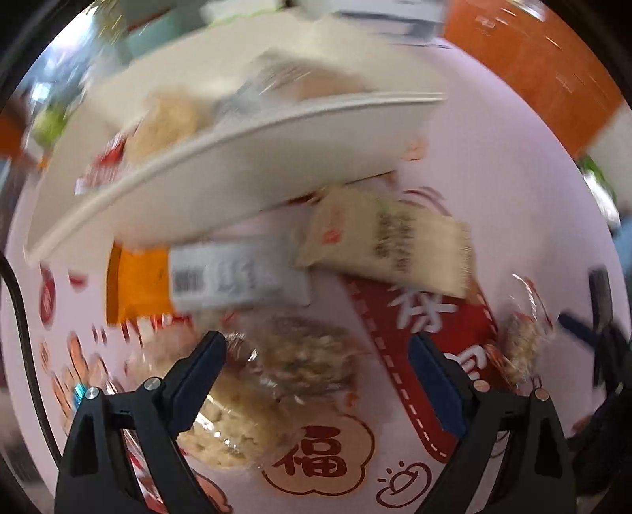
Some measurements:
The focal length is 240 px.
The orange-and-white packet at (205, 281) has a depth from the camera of 128 millimetres.
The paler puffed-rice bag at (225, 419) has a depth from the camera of 107 millimetres.
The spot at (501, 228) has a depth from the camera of 173 millimetres.
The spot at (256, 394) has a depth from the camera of 122 millimetres.
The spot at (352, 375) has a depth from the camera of 142 millimetres.
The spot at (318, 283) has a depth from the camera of 159 millimetres.
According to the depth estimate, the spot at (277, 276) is 145 millimetres from the camera.
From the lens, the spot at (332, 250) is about 150 millimetres away.
